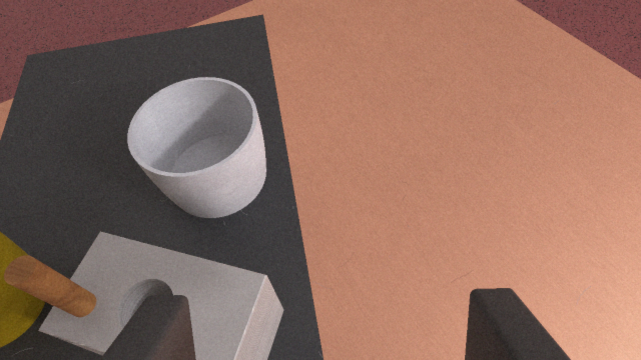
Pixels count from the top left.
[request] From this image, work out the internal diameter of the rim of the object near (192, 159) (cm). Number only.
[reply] 6.7
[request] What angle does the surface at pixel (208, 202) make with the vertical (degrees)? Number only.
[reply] 5
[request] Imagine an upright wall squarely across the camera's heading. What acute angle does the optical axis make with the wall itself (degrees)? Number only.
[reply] 34
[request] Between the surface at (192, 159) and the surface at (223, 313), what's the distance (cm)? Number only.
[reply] 13.4
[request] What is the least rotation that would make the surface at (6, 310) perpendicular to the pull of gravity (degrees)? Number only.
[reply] 85
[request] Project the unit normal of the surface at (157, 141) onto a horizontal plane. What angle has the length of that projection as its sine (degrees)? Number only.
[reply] 86
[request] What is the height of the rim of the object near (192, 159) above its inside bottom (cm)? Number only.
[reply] 4.8
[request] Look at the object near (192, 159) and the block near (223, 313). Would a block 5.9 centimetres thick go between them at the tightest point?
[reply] no
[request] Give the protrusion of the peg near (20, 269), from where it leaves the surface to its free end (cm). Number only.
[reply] 4.0
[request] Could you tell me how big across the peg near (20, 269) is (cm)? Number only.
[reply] 1.1
